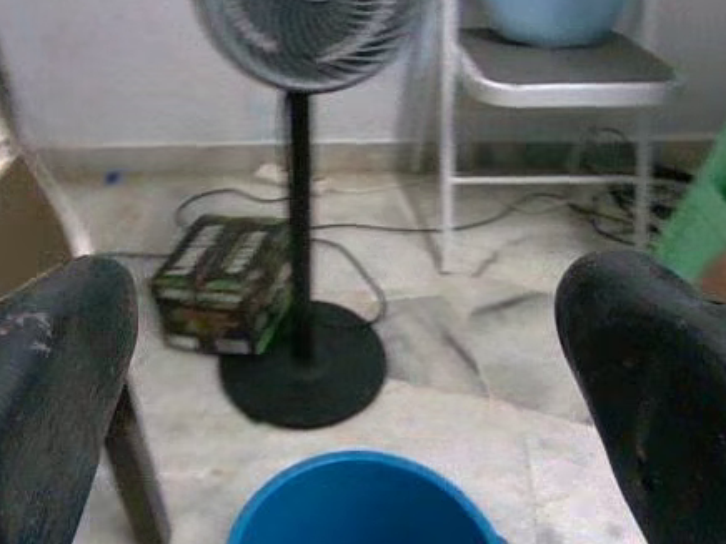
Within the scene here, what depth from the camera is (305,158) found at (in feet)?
3.029

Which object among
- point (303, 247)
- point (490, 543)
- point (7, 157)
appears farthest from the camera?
point (303, 247)

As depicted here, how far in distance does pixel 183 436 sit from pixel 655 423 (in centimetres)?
103.4

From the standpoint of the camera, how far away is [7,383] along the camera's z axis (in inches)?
2.43

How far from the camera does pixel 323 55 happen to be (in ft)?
2.417

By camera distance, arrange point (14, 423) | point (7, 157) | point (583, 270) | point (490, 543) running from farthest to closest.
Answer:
point (490, 543)
point (7, 157)
point (583, 270)
point (14, 423)

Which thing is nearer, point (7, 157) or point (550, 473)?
point (7, 157)

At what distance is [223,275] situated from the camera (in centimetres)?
110.2

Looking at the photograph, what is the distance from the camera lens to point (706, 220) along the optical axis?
3.775 ft

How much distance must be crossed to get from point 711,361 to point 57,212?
50.5cm

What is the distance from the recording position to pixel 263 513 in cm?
70.8

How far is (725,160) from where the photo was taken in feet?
3.696

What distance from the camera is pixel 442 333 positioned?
122.7 cm

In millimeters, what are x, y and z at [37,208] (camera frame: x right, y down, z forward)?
(-235, -45, 469)

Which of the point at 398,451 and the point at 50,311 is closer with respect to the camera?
the point at 50,311

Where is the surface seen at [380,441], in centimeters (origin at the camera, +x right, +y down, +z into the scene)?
(2.4, 25.8, 104.6)

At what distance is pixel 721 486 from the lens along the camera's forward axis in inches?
2.74

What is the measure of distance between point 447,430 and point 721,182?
23.51 inches

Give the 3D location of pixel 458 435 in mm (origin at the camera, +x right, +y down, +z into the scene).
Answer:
(144, 250, 1061)

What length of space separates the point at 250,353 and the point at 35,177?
0.691 metres

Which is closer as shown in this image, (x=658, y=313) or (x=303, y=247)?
(x=658, y=313)

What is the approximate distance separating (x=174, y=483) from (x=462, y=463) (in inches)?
16.66

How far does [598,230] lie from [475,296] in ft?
1.187
